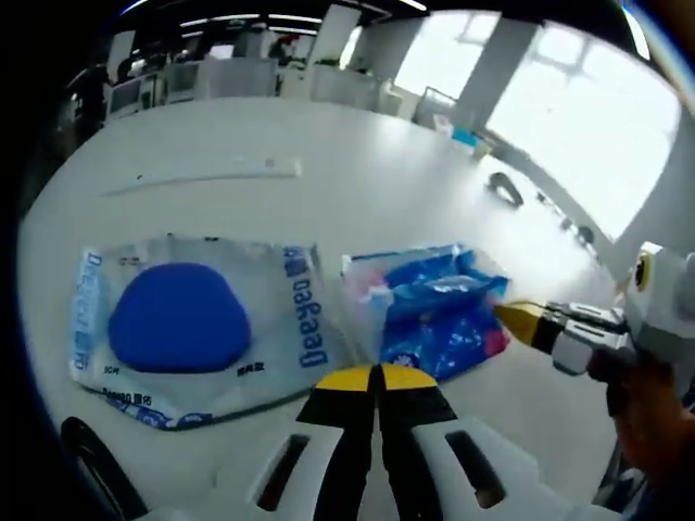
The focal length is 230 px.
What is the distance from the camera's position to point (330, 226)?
0.220 metres

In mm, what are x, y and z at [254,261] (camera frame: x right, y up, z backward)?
(-81, 5, -149)

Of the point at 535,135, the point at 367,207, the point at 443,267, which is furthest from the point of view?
the point at 535,135

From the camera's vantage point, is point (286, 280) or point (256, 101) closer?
point (286, 280)

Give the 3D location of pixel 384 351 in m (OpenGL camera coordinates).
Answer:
(0.009, -0.049, -0.131)

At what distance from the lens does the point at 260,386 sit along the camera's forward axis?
0.336ft

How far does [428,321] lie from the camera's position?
154mm

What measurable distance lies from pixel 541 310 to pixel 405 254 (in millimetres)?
124

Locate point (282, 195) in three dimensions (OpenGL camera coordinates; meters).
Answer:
(-0.094, 0.078, -0.228)

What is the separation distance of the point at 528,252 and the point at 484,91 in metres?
2.584

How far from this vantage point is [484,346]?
0.161 metres

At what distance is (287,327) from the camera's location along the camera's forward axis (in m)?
0.128

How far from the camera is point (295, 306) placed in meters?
0.135

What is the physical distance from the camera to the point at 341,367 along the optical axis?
116mm

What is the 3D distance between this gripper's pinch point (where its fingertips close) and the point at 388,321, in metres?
0.026

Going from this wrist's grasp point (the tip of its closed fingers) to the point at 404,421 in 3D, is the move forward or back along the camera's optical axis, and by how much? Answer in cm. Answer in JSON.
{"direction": "back", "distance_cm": 6.0}

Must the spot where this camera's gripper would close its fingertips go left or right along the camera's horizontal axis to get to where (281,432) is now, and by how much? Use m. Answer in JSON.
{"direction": "left", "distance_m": 0.025}

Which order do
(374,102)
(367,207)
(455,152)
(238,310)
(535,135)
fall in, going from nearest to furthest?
(238,310), (367,207), (455,152), (374,102), (535,135)

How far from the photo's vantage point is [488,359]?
17.4 cm

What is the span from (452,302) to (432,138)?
76.8 centimetres

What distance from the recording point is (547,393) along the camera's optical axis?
165mm

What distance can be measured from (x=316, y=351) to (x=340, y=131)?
1.524 feet

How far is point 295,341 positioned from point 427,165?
457mm

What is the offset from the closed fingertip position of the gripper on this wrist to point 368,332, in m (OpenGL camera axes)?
(0.002, 0.013, -0.007)

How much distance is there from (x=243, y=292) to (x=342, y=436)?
0.365 ft

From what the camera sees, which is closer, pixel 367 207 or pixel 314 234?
pixel 314 234

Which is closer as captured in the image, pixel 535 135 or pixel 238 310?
pixel 238 310
